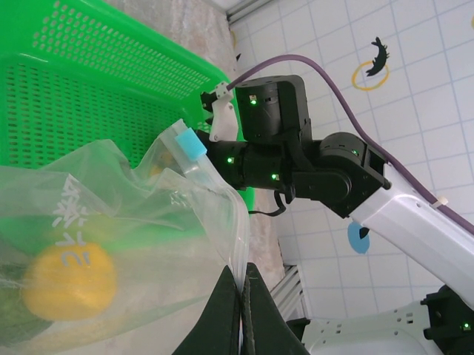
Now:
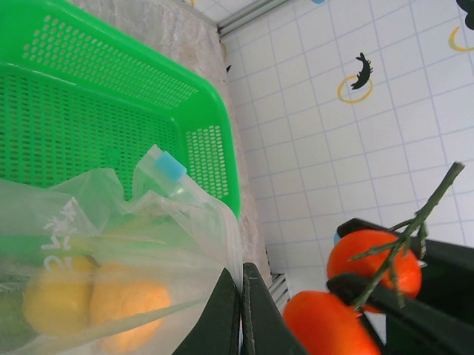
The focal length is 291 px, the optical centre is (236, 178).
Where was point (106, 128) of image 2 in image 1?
[117, 119]
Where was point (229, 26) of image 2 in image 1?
[238, 12]
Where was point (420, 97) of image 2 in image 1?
[439, 83]
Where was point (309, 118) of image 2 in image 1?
[322, 107]
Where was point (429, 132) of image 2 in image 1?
[449, 119]
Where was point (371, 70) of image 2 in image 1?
[387, 56]
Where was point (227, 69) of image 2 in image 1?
[237, 57]
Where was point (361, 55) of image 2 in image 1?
[376, 39]
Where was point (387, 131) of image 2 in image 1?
[404, 119]
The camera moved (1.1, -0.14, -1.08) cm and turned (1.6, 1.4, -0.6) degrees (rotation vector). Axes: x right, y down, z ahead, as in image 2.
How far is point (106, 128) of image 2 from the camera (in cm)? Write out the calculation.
Same point in image 1: (117, 119)
Lens distortion: small
With the camera's turn undone = (117, 119) rotated by (-1.6, -1.4, 0.6) degrees = (110, 126)
Parallax in x = 110 - 106 = 4 px, too small to triangulate
Estimated depth ~ 42.2 cm
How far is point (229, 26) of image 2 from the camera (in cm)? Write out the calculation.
Same point in image 1: (238, 12)
Lens distortion: small
With the camera's turn undone = (238, 12) rotated by (-1.6, -1.4, 0.6) degrees = (233, 23)
Parallax in x = 233 - 229 = 4 px, too small to triangulate
Estimated depth ~ 82.3 cm
